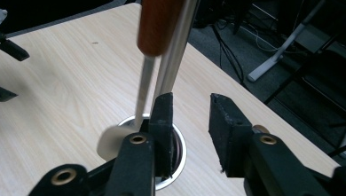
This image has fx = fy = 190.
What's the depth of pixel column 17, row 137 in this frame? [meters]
0.329 m

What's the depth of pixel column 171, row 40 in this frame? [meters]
0.156 m

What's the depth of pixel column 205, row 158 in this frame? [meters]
0.373 m

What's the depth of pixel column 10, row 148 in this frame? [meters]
0.318 m

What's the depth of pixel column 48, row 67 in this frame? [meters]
0.423 m

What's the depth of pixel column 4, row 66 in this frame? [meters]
0.403 m

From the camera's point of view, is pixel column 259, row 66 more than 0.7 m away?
yes

